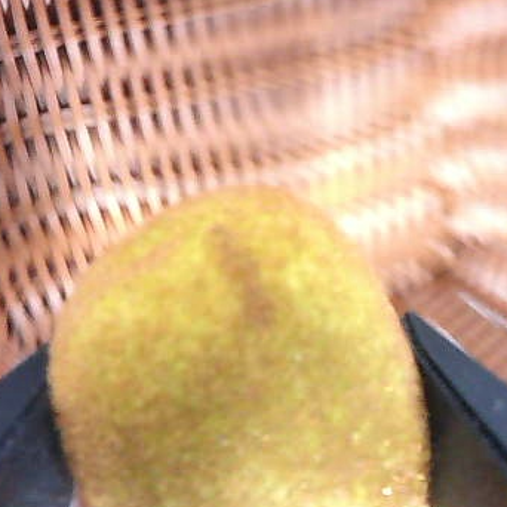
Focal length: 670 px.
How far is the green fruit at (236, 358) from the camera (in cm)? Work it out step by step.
Actual size ≈ 5.1 cm
Endpoints: (51, 358), (411, 358)
Size in the image = 411 - 51 = 360 px
Depth = focal length × actual size / size in the image = 670 × 5.1 / 360 = 9.5 cm
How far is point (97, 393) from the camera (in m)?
0.089
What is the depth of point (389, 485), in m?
0.090
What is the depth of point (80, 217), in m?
0.192
